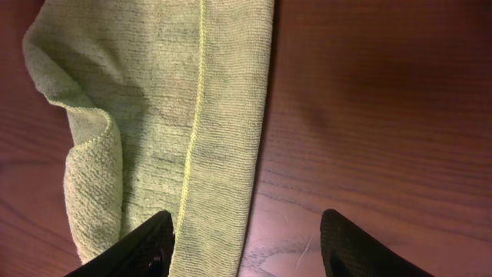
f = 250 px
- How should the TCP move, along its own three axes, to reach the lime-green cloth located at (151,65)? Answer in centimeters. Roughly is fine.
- Move 8 centimeters to the left, 4 centimeters up and 14 centimeters forward.
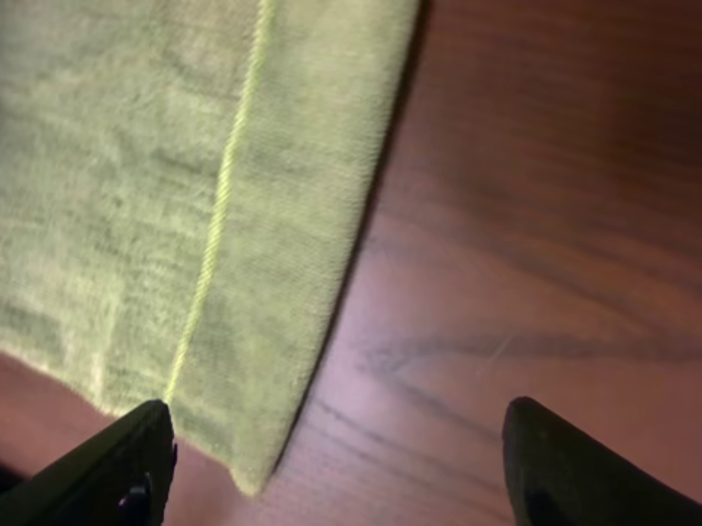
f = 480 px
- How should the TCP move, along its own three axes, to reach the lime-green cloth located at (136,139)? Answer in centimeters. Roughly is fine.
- Move 8 centimeters to the left, 4 centimeters up and 13 centimeters forward.
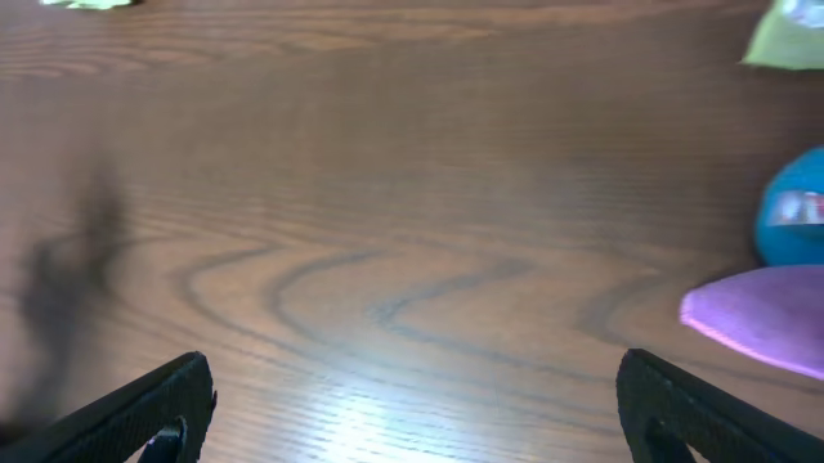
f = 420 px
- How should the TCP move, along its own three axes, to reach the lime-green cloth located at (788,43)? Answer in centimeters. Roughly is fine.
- Move 22 centimeters to the right, 7 centimeters up and 20 centimeters forward.
